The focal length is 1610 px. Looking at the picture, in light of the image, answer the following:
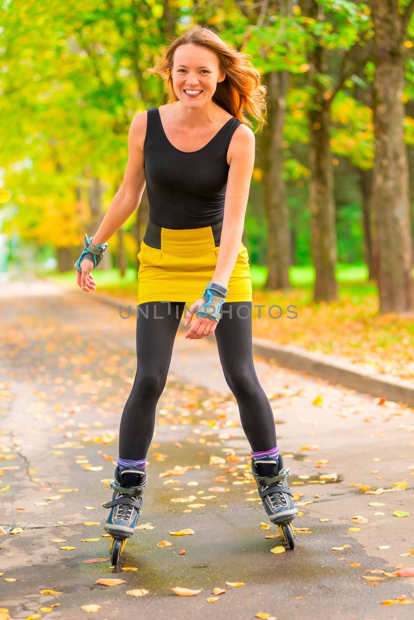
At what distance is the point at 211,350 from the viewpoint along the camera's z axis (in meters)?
23.2

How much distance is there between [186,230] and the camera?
23.7 feet

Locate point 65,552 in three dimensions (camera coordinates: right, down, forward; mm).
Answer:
(-640, 1098, 7312)

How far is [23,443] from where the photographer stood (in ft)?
40.1

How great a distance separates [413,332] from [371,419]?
8.02 metres

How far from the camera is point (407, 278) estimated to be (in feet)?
79.6

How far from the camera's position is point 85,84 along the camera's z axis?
4512cm

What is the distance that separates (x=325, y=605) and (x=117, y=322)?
29314 millimetres

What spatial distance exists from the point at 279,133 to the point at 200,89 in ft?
114

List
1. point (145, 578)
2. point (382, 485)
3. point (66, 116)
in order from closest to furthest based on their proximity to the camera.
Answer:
point (145, 578) → point (382, 485) → point (66, 116)

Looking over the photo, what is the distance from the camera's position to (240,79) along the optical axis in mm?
7305

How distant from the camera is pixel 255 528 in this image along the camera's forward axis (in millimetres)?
7840

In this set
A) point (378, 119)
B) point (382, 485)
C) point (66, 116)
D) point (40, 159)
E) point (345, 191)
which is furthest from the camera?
point (345, 191)

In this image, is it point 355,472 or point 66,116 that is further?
point 66,116

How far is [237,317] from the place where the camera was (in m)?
7.21

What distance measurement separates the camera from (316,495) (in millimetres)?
8859

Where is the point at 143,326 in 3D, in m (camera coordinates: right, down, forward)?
(-0.28, 0.08, 7.25)

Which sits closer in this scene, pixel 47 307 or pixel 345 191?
pixel 47 307

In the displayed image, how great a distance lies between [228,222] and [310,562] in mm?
1499

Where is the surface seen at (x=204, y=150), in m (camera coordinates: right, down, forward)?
(-0.01, -0.70, 7.06)

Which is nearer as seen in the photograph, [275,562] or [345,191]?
[275,562]

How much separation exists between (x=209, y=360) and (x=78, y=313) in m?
21.1

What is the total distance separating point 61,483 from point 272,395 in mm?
5915
